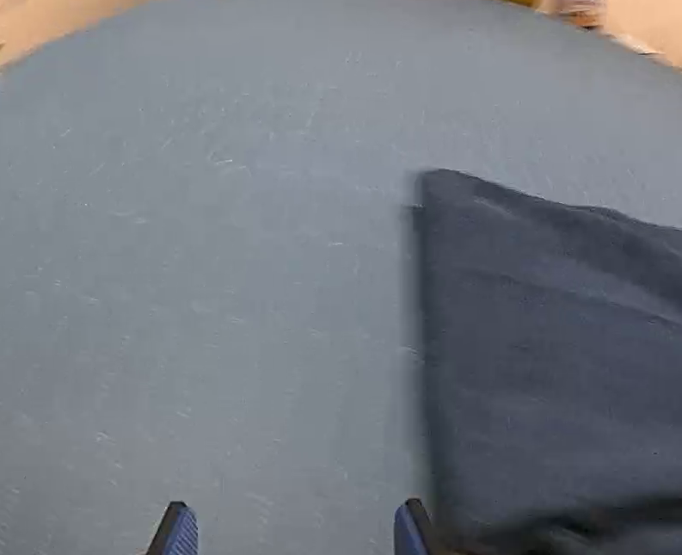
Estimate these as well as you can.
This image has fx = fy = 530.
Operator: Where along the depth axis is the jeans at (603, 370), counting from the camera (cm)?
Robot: 22.6 cm
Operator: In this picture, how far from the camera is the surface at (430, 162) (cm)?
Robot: 38.1 cm
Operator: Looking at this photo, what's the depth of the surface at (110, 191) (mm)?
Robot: 311 mm
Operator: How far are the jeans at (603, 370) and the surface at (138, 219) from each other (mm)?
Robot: 256 mm
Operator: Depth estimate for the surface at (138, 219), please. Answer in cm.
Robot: 28.9 cm
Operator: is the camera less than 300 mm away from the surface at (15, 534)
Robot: yes
